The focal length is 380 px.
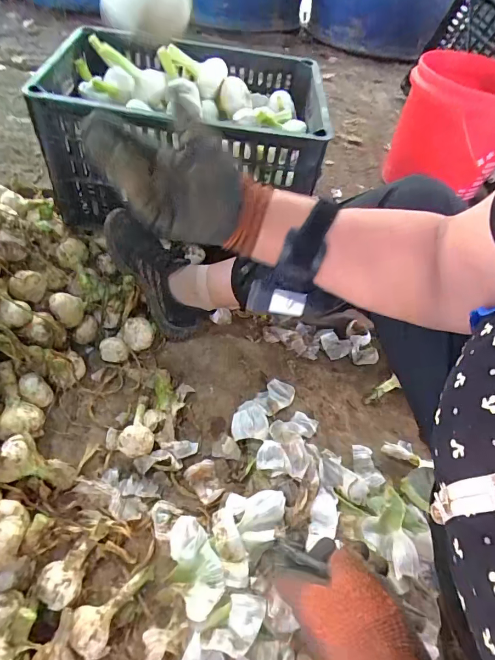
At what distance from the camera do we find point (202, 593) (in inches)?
17.07

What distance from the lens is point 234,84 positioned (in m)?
0.67

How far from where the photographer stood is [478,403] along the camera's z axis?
0.633 ft

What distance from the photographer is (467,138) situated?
2.409 feet

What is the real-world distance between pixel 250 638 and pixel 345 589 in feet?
0.83

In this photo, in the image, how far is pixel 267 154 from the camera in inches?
22.71

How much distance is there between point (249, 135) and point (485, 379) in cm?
47.8

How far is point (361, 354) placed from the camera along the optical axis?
694 mm

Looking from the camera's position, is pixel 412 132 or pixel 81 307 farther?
pixel 412 132

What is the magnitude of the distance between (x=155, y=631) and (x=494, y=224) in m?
0.52

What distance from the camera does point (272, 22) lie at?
1361 millimetres

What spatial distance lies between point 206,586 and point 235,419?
0.21m

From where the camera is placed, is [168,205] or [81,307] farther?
[81,307]

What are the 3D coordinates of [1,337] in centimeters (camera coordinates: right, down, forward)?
(-34.6, 1.0, 53.5)

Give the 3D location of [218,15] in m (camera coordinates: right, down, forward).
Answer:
(-0.096, -1.025, 1.241)

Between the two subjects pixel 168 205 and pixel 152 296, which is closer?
pixel 168 205

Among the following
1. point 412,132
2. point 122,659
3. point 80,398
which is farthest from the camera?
point 412,132

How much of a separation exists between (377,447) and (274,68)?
0.69m

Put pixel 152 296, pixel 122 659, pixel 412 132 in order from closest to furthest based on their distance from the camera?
1. pixel 122 659
2. pixel 152 296
3. pixel 412 132

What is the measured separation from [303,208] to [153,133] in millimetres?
322

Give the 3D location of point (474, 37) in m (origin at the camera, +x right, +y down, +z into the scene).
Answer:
(0.617, -0.793, 1.034)

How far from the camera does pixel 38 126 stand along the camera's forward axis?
0.56 meters

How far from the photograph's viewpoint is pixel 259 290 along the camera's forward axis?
0.34 m
